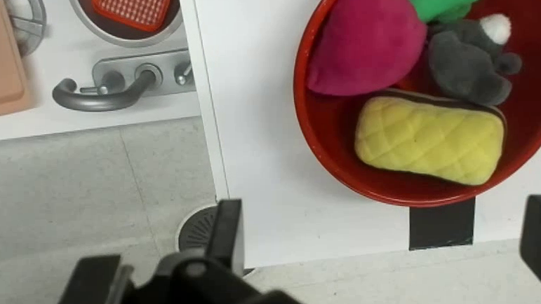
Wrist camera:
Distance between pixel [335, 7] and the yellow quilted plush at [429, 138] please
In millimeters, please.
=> 91 mm
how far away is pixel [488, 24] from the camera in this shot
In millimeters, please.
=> 293 mm
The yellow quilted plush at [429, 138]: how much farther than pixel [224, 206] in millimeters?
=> 141 mm
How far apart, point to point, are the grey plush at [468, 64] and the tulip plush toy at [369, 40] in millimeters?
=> 60 mm
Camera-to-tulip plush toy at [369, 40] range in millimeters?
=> 275 mm
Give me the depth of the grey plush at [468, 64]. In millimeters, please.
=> 285 mm
